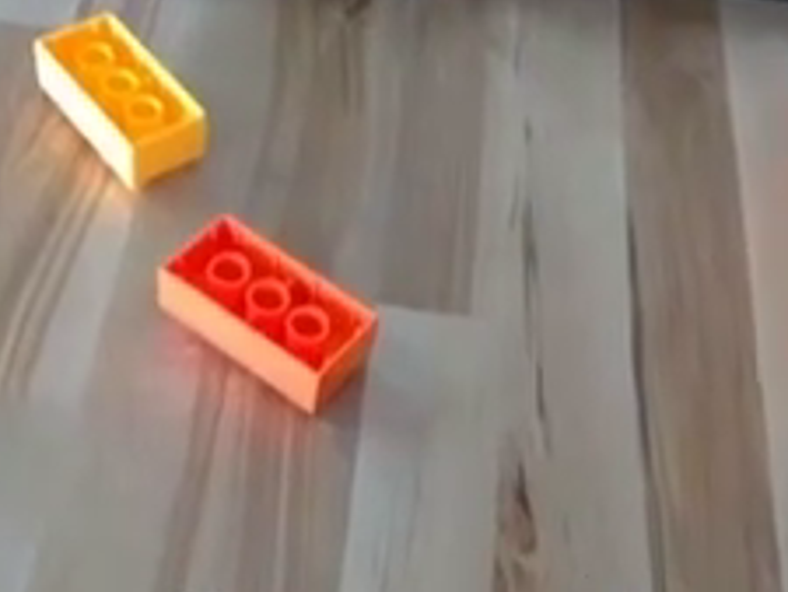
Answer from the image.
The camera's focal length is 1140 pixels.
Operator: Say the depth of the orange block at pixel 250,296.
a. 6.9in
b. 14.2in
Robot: b
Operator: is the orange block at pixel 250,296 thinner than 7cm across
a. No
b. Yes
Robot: b
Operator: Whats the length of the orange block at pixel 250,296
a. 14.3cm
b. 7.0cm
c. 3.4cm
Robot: b
